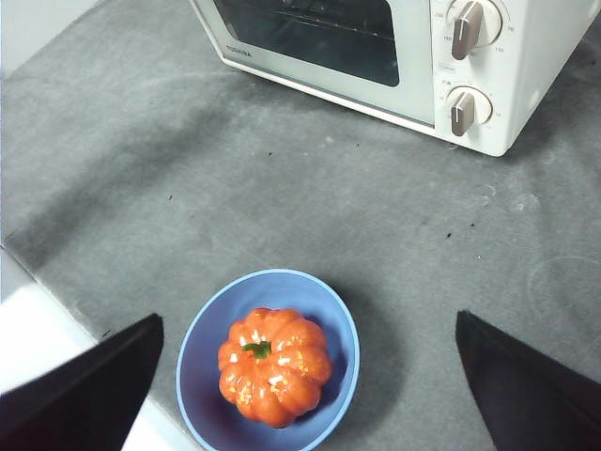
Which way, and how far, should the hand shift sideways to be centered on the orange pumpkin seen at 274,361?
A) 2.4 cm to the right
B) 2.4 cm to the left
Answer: B) 2.4 cm to the left
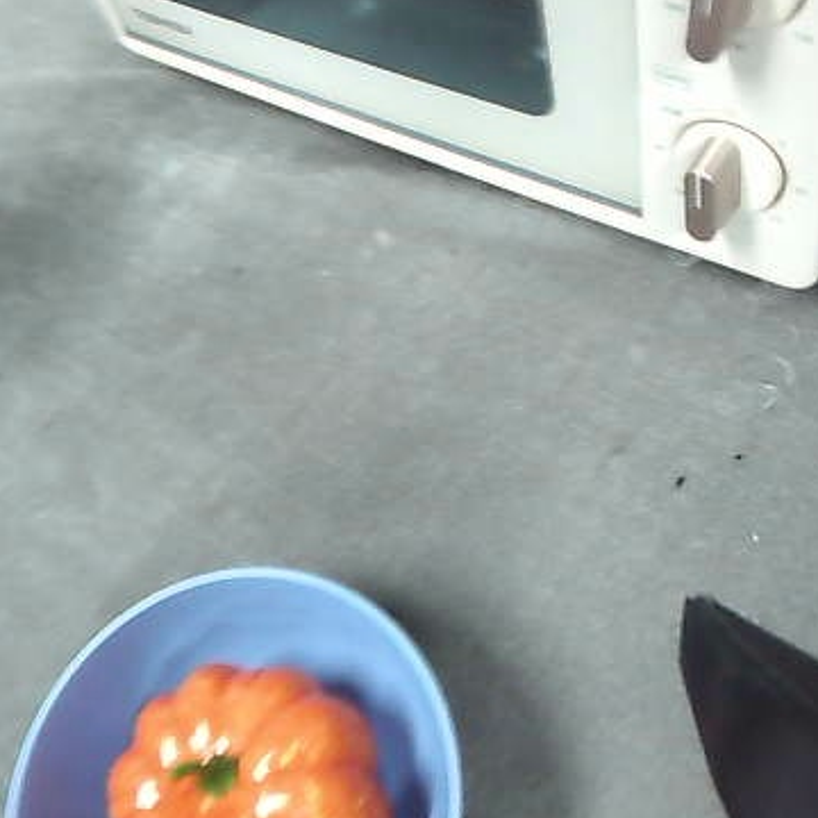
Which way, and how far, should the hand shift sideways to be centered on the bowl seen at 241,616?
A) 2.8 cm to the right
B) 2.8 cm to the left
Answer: B) 2.8 cm to the left
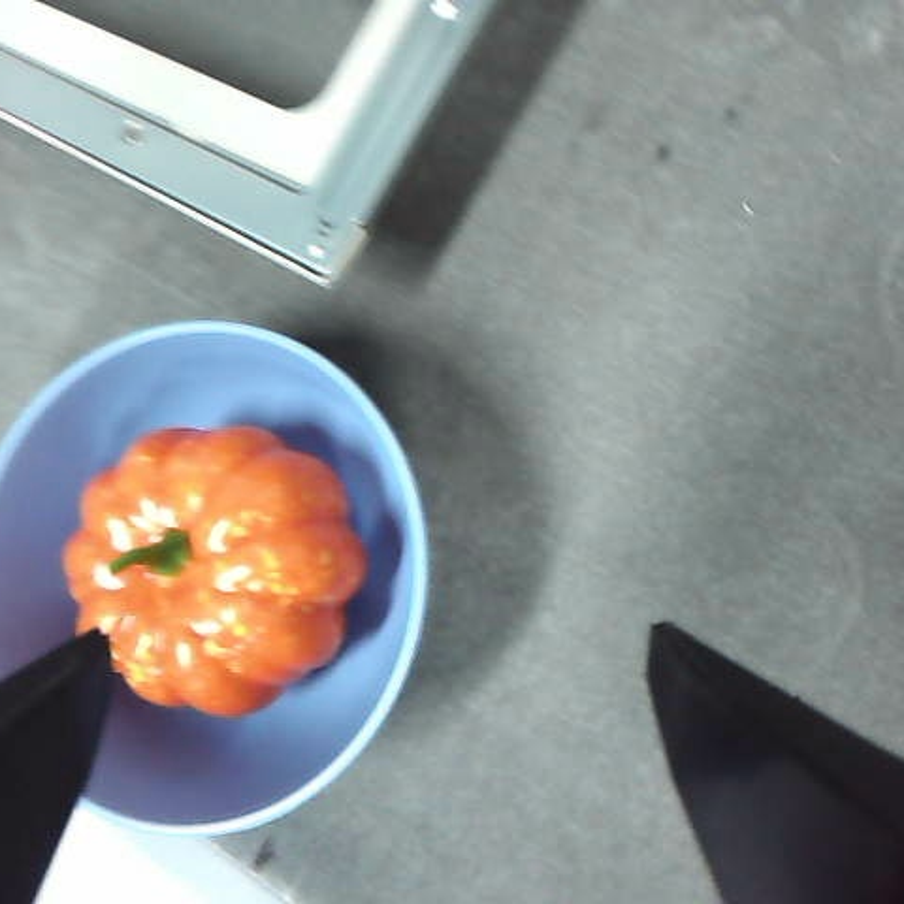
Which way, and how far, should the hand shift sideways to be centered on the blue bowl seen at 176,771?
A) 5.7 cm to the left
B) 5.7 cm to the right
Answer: A) 5.7 cm to the left
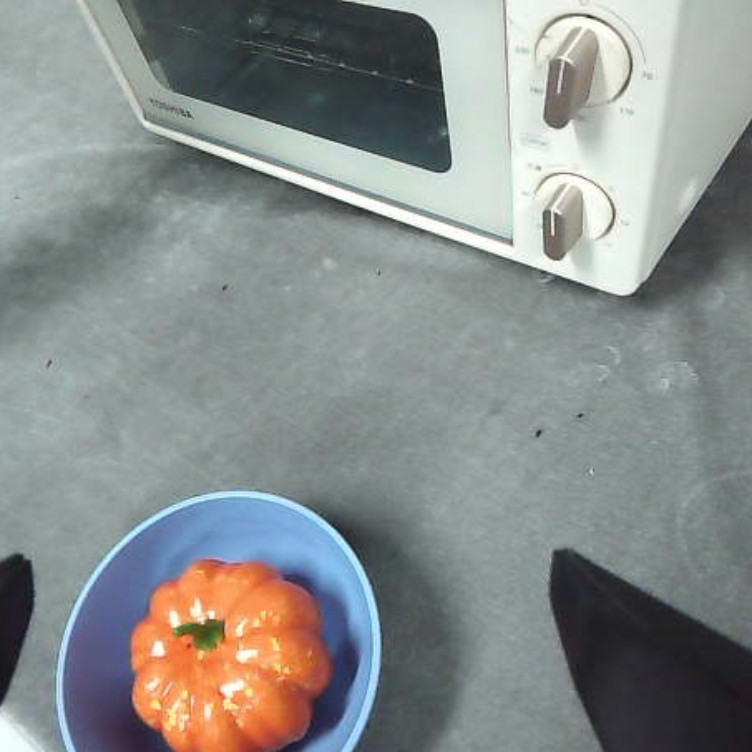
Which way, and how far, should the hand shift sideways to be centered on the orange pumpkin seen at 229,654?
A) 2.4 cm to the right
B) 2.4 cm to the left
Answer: B) 2.4 cm to the left
